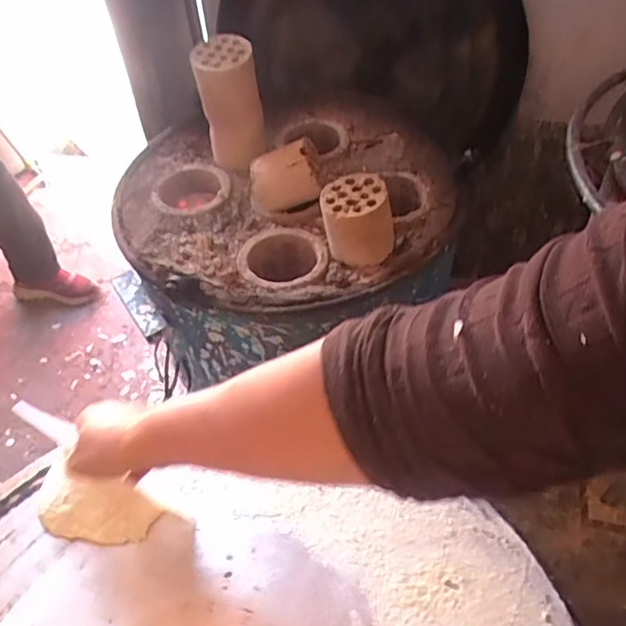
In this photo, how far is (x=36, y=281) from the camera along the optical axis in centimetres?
175.2

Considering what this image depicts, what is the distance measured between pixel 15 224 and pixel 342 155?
1056mm

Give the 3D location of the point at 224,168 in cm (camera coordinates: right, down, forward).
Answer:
(-16.7, -27.4, 108.6)

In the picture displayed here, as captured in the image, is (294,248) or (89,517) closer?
(89,517)

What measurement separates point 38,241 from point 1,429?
1.793 feet

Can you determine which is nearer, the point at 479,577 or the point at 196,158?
the point at 479,577

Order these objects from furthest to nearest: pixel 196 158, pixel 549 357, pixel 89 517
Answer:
1. pixel 196 158
2. pixel 89 517
3. pixel 549 357

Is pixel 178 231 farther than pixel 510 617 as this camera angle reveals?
Yes

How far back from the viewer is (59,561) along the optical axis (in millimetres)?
538

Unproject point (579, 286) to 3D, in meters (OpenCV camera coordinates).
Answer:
(0.095, -0.009, 0.204)

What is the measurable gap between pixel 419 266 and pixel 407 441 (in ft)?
1.916

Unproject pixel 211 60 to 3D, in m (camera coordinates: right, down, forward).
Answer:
(-0.162, -0.402, 0.916)

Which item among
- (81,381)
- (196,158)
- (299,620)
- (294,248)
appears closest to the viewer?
(299,620)

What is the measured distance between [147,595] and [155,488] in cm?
10.0

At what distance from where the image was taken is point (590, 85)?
117.3 centimetres

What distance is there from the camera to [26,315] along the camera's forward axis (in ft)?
5.808

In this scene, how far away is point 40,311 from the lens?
5.828ft

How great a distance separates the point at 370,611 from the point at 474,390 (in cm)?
34.6

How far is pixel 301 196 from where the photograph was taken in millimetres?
965

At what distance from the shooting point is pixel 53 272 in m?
1.750

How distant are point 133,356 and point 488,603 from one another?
1353 millimetres

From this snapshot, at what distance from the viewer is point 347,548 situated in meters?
0.533

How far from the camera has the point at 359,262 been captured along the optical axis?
0.876 metres
